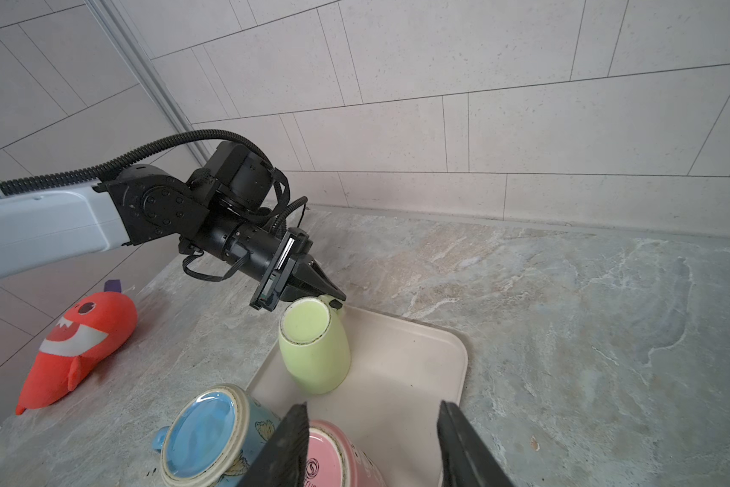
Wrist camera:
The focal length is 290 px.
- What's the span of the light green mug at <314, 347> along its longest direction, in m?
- Somewhere around 0.119m.
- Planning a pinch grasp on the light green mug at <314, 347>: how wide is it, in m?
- Best guess: 0.081m.
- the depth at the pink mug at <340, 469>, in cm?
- Looks like 21.6cm.
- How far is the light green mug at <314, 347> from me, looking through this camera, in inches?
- 13.1in from the camera.
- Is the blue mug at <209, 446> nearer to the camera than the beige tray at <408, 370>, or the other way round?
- That would be the blue mug.
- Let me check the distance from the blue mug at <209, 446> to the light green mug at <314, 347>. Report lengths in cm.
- I get 12.4cm.
